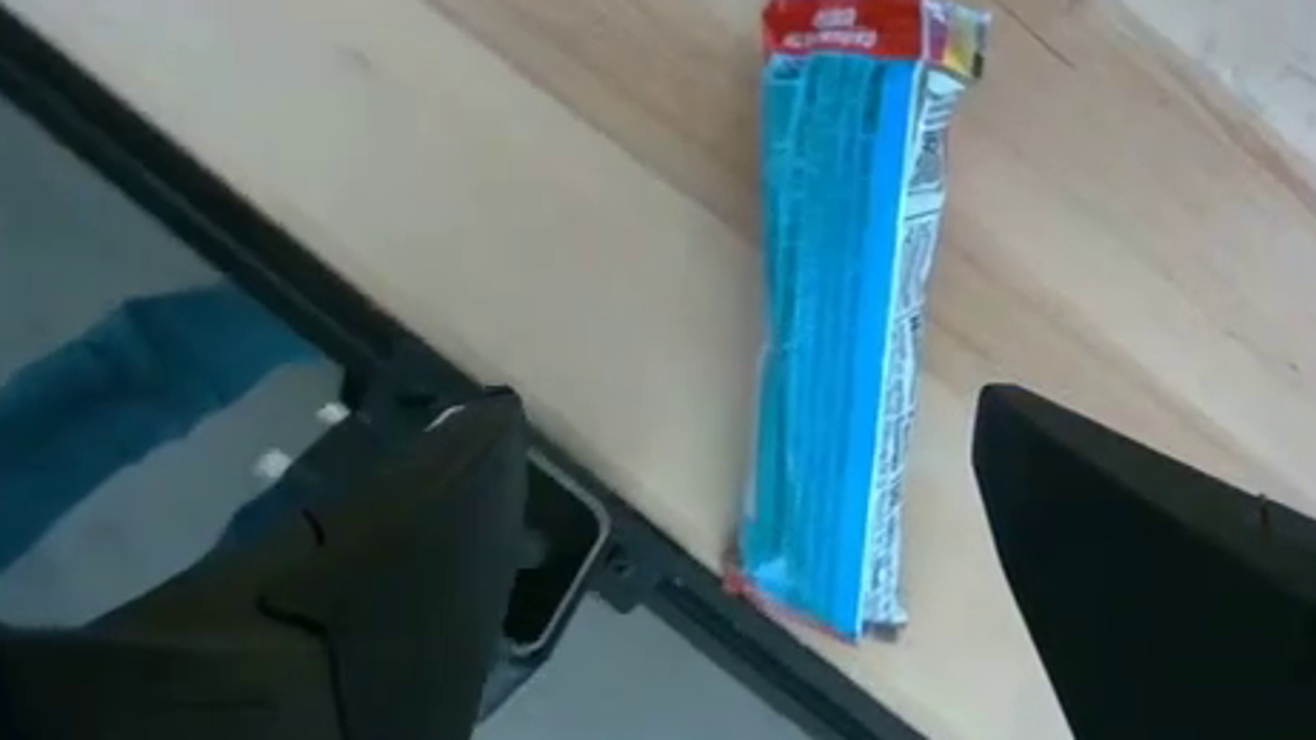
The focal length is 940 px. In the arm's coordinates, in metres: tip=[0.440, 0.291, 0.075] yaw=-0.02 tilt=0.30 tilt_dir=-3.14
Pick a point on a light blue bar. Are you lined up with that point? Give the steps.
Light blue bar: at (849, 312)
Spot straight below the gripper: (839, 284)
Error right in the image ≈ 0.002 m
Error up in the image ≈ -0.005 m
Image right, in the arm's axes = (cos(yaw), sin(yaw)) = (cos(-0.02), sin(-0.02)) = (1.000, -0.020)
Image up, in the arm's axes = (-sin(yaw), cos(yaw)) = (0.020, 1.000)
Move = error right * image right + error up * image up = 0.002 * (1.000, -0.020) + (-0.005) * (0.020, 1.000) = (0.002, -0.005) m
New position = tip + move = (0.440, 0.291) + (0.002, -0.005) = (0.442, 0.286) m
Distance to move = sqrt(0.002^2 + (-0.005)^2) = 0.005 m
Lined up (within 0.02 m)? 0.005 < 0.02, so yes
